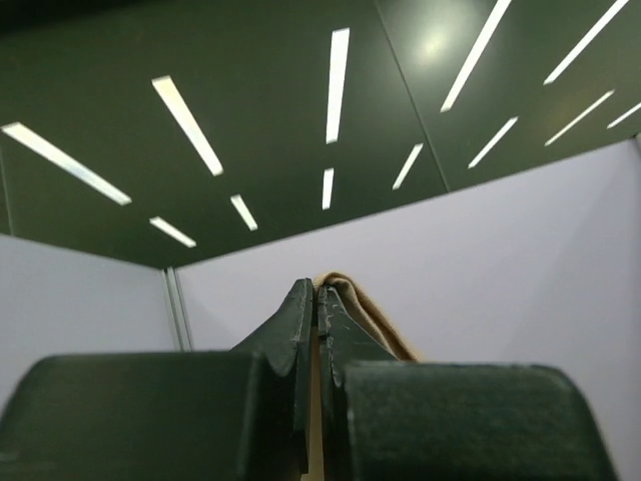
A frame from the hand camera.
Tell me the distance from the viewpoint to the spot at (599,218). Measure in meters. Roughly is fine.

0.95 m, roughly.

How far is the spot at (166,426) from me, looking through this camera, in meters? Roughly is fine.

The depth is 0.03 m.

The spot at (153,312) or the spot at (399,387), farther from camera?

Looks like the spot at (153,312).

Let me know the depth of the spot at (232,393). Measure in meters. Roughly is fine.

Somewhere near 0.03 m.

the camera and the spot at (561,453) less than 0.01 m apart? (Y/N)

N

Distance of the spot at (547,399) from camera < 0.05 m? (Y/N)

Y

